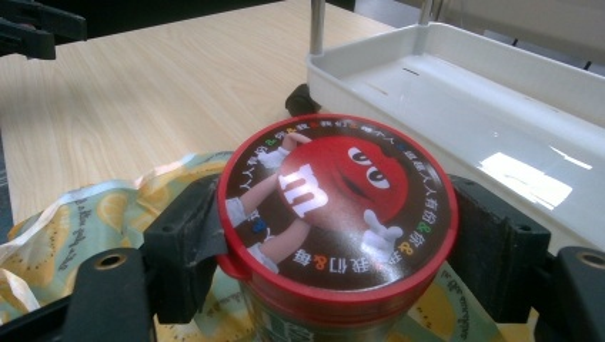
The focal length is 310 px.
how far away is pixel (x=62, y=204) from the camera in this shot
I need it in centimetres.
17.0
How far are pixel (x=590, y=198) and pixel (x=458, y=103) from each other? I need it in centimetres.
13.8
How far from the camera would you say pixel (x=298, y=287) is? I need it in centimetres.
6.3
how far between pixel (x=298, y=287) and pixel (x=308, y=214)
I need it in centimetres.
1.8
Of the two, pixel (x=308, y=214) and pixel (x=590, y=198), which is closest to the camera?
pixel (x=308, y=214)
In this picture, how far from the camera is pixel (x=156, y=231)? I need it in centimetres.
6.4
